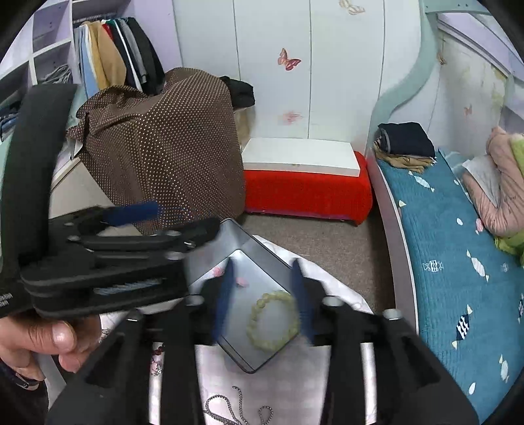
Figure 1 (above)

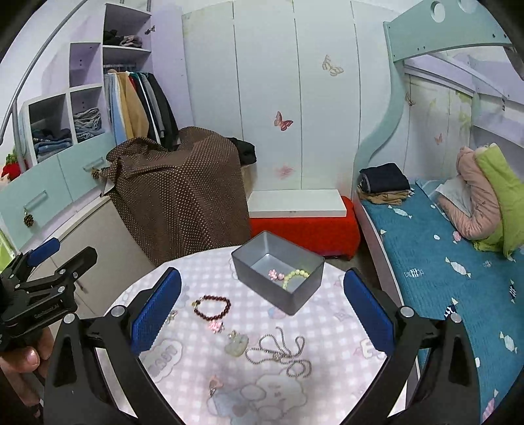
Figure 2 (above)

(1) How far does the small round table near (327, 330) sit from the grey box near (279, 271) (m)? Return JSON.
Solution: {"answer_m": 0.160}
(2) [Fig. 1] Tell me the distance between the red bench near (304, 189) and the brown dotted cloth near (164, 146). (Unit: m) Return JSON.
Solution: {"answer_m": 0.723}
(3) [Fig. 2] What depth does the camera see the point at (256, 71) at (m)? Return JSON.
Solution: {"answer_m": 1.068}
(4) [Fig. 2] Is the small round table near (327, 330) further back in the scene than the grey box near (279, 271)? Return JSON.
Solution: {"answer": false}
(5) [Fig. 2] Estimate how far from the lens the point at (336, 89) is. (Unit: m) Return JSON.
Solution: {"answer_m": 1.050}
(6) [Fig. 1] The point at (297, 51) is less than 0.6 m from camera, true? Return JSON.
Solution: {"answer": false}
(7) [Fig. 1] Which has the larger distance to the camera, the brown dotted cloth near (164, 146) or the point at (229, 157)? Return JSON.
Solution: {"answer": "point at (229, 157)"}
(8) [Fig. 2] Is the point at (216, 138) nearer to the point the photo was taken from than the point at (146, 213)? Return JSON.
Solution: {"answer": false}
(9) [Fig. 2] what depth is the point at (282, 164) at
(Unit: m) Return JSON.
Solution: {"answer_m": 1.383}
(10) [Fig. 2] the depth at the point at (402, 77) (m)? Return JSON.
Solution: {"answer_m": 0.860}
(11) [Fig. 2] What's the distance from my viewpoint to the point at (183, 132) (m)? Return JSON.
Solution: {"answer_m": 1.211}
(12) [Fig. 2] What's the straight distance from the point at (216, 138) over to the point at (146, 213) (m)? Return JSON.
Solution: {"answer_m": 0.510}
